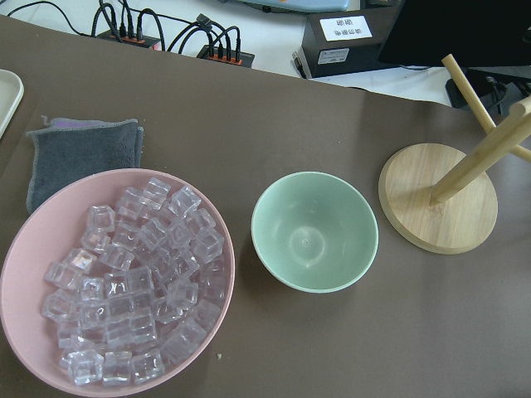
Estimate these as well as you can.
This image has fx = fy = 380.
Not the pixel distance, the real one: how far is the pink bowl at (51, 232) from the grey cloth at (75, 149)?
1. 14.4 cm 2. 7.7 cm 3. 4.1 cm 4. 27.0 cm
1

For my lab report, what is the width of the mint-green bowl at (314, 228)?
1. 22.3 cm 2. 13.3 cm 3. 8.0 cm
2

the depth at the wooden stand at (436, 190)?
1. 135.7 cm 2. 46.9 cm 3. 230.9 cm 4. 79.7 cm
2

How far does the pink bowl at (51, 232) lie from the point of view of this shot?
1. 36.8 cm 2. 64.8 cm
1

